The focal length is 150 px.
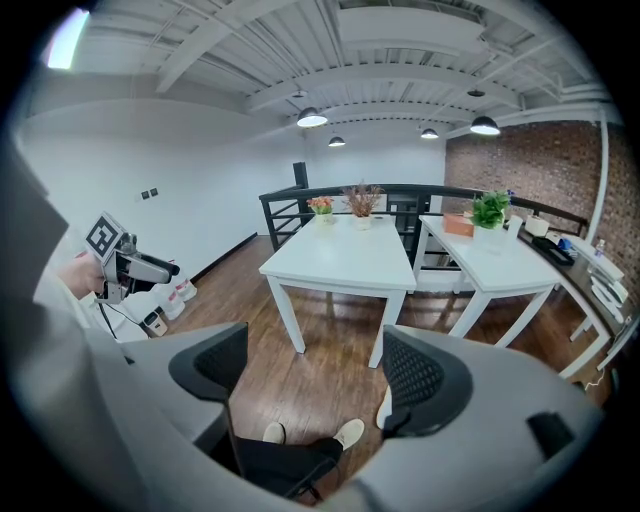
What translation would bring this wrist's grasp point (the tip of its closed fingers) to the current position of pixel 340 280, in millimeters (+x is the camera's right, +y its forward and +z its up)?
(91, 418, -46)

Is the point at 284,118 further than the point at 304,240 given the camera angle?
Yes

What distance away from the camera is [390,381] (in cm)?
6.7

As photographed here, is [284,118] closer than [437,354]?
No

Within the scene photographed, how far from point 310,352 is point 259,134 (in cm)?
444.8

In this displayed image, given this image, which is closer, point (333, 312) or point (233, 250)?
point (333, 312)

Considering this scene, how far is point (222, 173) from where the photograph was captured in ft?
7.770

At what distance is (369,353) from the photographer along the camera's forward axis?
0.944 m

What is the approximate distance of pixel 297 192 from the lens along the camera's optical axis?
1309 millimetres

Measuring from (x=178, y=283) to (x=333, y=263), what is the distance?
2068 millimetres

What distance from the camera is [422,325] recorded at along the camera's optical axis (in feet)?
3.404

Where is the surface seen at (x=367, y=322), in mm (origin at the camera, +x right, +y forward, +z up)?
(433, 1184, -599)

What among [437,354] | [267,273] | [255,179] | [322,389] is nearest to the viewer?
[437,354]

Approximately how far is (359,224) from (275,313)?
112.8 cm

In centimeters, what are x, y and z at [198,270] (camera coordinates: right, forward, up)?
(-193.3, 209.5, -29.7)

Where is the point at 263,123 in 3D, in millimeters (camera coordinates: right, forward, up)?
(-1392, 3122, 3382)

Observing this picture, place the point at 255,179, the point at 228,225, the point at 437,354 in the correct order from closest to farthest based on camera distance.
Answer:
the point at 437,354
the point at 228,225
the point at 255,179

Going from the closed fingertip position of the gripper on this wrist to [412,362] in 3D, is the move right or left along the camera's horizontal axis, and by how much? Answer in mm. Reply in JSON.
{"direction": "right", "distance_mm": 51}

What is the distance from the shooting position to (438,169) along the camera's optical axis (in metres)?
4.424

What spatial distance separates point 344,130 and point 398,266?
20.602 feet

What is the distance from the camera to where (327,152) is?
5.255m

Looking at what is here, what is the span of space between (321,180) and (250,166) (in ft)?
11.261

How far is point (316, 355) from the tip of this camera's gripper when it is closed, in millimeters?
1128

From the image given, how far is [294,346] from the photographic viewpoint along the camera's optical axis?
1.067 metres

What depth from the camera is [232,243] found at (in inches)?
109.70

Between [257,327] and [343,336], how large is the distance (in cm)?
76.8

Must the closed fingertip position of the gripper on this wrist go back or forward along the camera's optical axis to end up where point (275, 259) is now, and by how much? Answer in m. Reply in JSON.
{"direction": "forward", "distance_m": 0.592}
